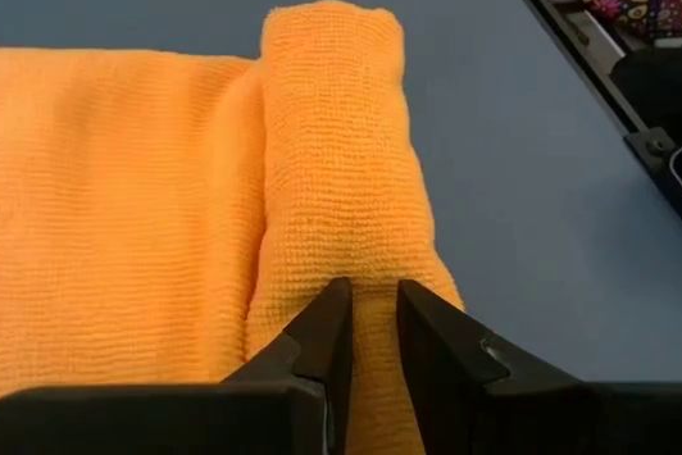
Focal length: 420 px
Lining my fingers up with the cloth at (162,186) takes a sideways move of 3 in to the left.
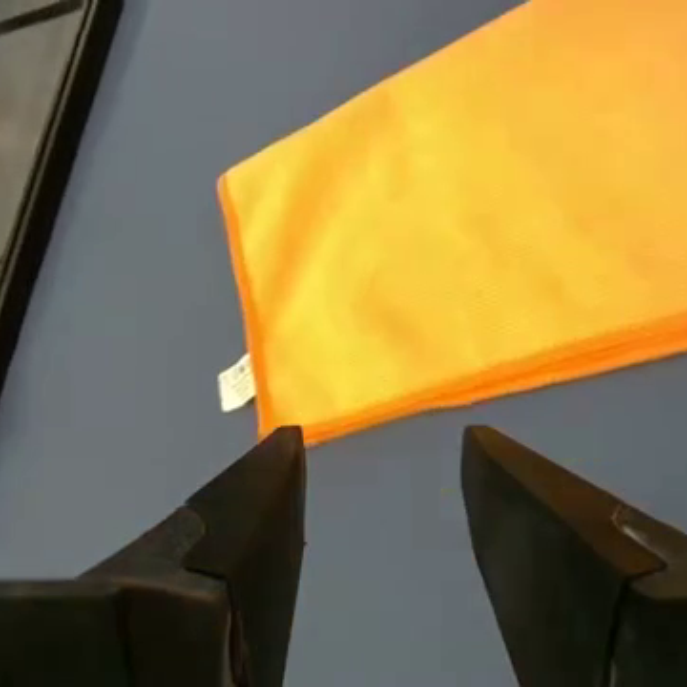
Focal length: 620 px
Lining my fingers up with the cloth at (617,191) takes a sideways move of 4 in to the right.
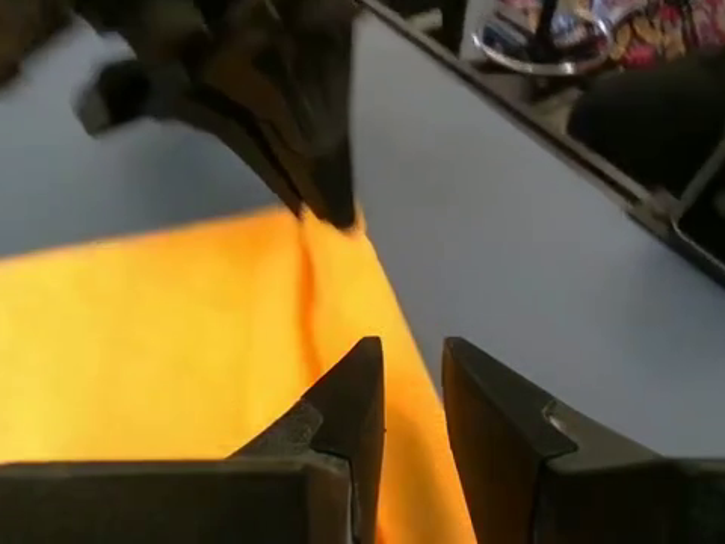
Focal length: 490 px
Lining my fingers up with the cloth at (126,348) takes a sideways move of 4 in to the left.
